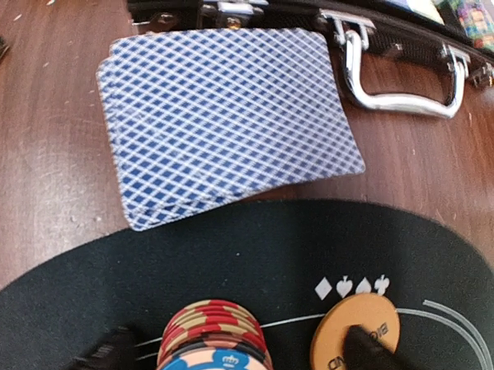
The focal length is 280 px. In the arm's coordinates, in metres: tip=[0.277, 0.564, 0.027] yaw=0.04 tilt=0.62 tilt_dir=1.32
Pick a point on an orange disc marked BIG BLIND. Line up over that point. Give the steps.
Orange disc marked BIG BLIND: pixel (370, 311)
Going straight down, the gripper lands at: (238, 345)
Offset right in the image: about 0.062 m
Offset up in the image: about 0.004 m
Image right, in the arm's axes = (cos(yaw), sin(yaw)) = (cos(0.04), sin(0.04)) = (0.999, 0.040)
Image up, in the arm's axes = (-sin(yaw), cos(yaw)) = (-0.040, 0.999)
Move = offset right * image right + offset up * image up = 0.062 * (0.999, 0.040) + 0.004 * (-0.040, 0.999) = (0.062, 0.006) m
New position = tip + move = (0.277, 0.564) + (0.062, 0.006) = (0.339, 0.570) m
Distance to move = sqrt(0.062^2 + 0.006^2) = 0.062 m
Lined up to begin with (within 0.02 m)? 0.062 >= 0.02, so no
